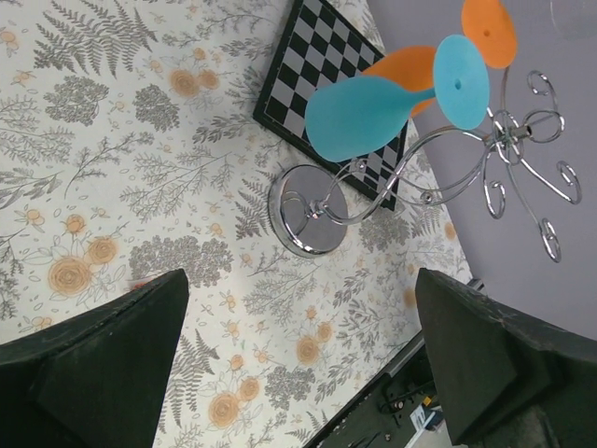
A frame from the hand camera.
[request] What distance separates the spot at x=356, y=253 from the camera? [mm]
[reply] About 686 mm.
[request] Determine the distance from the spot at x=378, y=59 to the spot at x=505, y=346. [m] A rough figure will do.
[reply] Roughly 0.82 m in a straight line.
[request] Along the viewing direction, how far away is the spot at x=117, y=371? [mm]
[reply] About 94 mm from the camera.
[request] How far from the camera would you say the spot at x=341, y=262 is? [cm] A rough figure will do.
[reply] About 66 cm from the camera.
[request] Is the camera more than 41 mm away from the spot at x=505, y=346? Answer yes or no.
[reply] yes
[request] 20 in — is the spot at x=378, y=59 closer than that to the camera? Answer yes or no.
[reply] no
